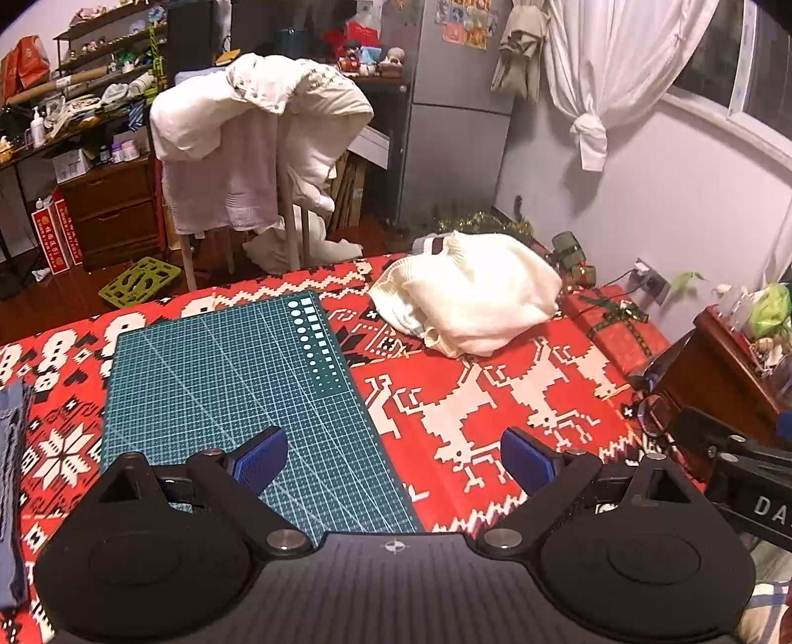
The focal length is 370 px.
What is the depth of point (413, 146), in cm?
140.6
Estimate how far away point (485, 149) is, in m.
1.515
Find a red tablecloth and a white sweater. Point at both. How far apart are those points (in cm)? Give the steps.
Red tablecloth: pixel (495, 396), depth ≈ 40.0 cm
White sweater: pixel (474, 296), depth ≈ 40.8 cm
Difference in the image plane ≈ 11.4 cm
Depth difference = 40.8 - 40.0 = 0.8 cm
Total distance = sqrt(difference in the image plane^2 + depth difference^2) = sqrt(11.4^2 + 0.8^2) = 11.4 cm
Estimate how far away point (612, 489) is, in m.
0.083
